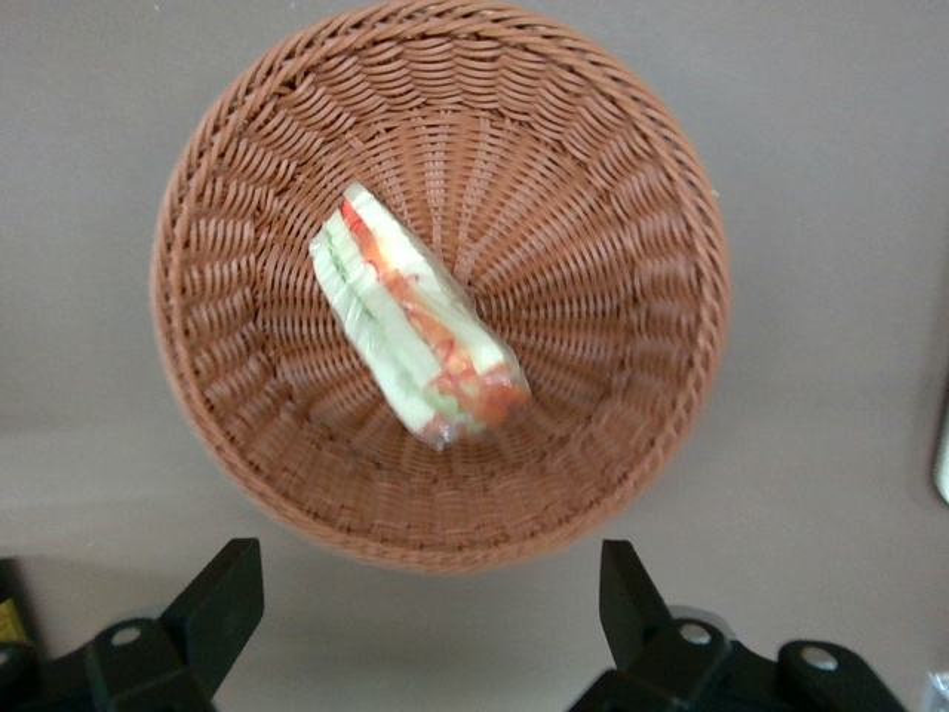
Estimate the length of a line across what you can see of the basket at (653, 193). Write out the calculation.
Real size: about 28.5 cm
Opposite edges: (209, 110), (669, 455)
Size in pixels = sqrt((669 - 209)^2 + (455 - 110)^2) = 575 px
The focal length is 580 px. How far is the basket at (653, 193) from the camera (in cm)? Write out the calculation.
Depth = focal length * real size / size in pixels = 580 * 28.5 / 575 = 28.7 cm
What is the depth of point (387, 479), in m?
0.357
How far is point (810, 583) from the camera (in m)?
0.400
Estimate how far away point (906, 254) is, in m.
0.337
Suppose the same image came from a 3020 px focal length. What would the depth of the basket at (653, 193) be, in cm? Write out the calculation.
Depth = focal length * real size / size in pixels = 3020 * 28.5 / 575 = 149.7 cm
